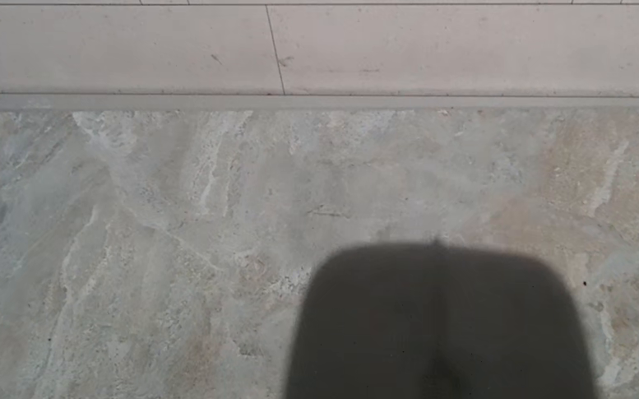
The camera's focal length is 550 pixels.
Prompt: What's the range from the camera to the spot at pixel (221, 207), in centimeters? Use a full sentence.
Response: The distance from the camera to the spot at pixel (221, 207) is 42.1 cm.

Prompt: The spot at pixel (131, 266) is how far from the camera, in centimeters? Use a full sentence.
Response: In this image, the depth of the spot at pixel (131, 266) is roughly 40.7 cm.

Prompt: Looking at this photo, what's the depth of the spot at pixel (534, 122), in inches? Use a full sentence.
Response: The spot at pixel (534, 122) appears at a camera distance of 16.6 in.

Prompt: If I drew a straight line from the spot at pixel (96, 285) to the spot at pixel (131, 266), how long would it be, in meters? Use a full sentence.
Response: A straight line from the spot at pixel (96, 285) to the spot at pixel (131, 266) would be 0.024 m long.

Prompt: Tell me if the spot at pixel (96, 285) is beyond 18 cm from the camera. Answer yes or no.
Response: Yes

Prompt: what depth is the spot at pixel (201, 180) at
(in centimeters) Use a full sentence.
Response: Seen from the camera, the spot at pixel (201, 180) lies at a depth of 43.7 cm.

